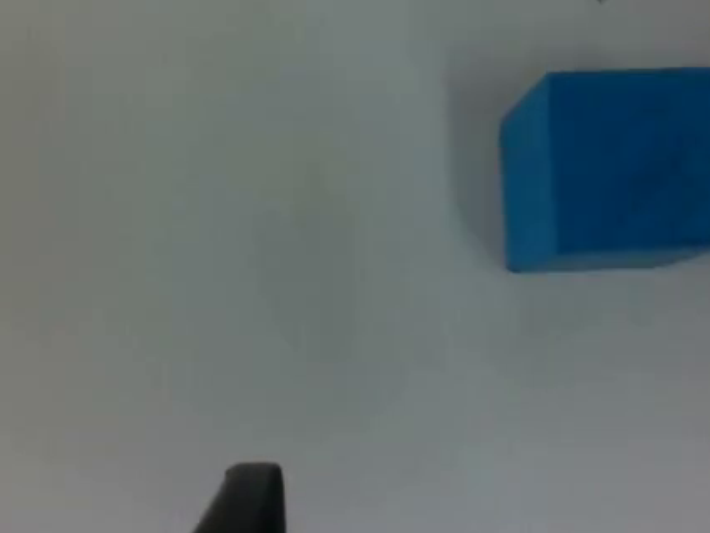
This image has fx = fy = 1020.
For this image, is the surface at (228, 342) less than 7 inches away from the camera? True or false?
false
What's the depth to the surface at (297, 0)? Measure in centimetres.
32.5 centimetres or so.
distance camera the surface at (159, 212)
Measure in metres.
I'd say 0.311 metres.
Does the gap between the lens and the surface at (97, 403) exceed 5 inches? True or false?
true
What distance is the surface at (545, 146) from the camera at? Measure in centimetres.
The depth is 27.8 centimetres.
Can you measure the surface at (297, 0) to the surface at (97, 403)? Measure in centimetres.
It's about 13.9 centimetres.
